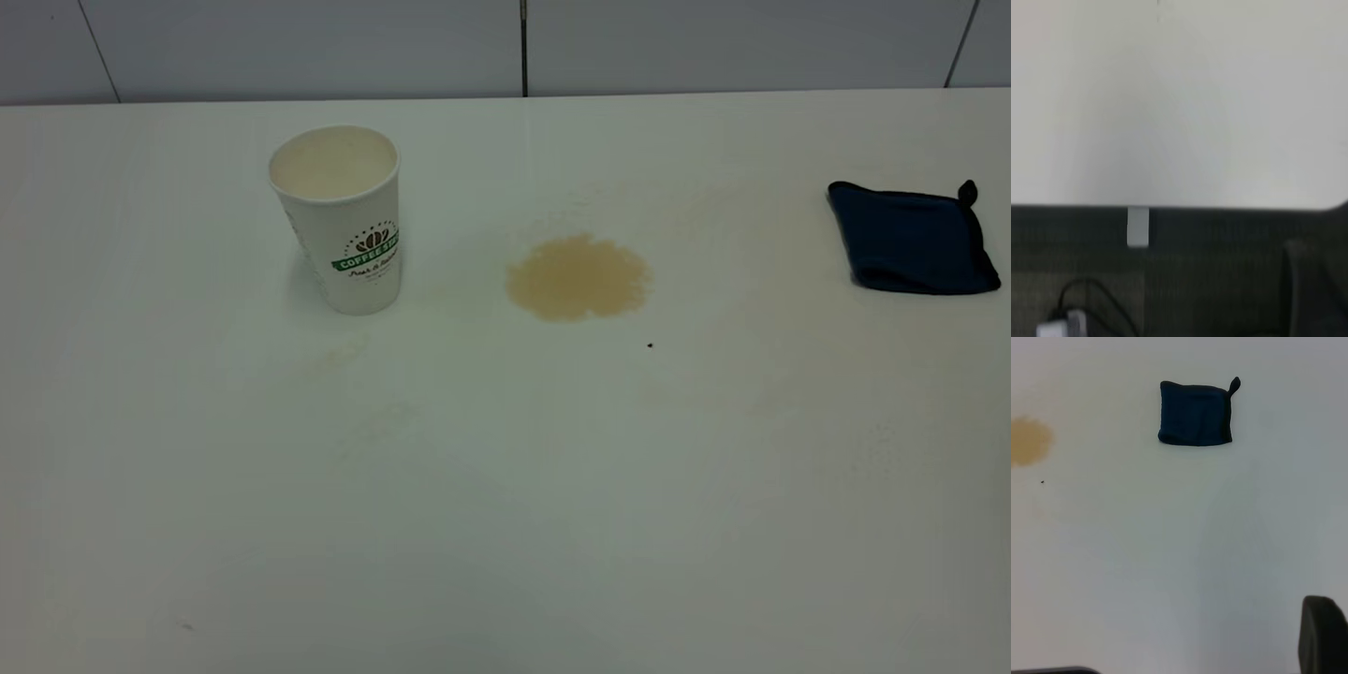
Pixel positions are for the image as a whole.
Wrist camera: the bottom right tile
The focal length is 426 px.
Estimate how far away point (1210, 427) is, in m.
0.622
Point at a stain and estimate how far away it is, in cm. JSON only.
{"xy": [1013, 442], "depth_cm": 61.4}
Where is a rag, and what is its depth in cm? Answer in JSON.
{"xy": [1194, 415], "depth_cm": 63.1}
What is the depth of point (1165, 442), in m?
0.612
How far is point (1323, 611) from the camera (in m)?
0.112
